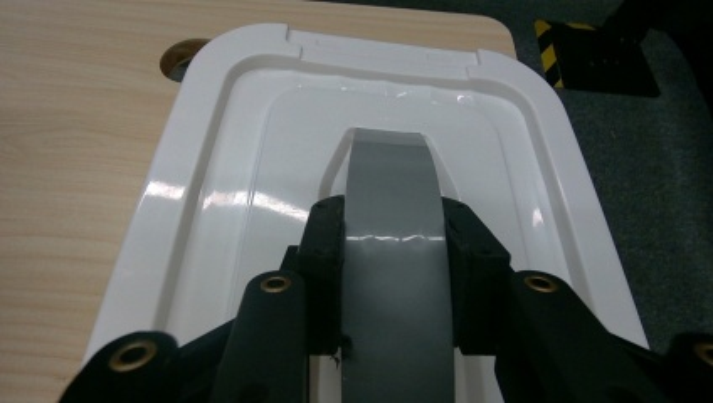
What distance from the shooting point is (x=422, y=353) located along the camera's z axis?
0.263 feet

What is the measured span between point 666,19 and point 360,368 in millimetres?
1480

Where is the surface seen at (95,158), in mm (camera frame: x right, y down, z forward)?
(-164, -27, 228)

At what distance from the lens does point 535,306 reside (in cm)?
6.4

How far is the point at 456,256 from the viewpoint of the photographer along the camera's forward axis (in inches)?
3.23

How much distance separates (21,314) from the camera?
0.18 metres

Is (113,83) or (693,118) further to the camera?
(693,118)

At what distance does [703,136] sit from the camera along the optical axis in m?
1.12

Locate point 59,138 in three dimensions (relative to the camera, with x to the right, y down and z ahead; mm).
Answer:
(-191, -40, 234)

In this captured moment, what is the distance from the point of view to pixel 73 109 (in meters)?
0.25

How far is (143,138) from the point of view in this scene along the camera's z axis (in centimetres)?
23.7

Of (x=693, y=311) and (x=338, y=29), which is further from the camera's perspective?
(x=693, y=311)

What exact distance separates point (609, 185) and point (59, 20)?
120.2 cm

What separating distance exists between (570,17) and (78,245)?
1.69 metres

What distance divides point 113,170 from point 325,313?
210 mm

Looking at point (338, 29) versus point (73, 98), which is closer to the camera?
point (73, 98)

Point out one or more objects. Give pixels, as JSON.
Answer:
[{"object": "lid", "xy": [214, 177]}, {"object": "grey handle", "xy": [390, 172]}]

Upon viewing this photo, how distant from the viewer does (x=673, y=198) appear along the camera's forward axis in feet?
3.30
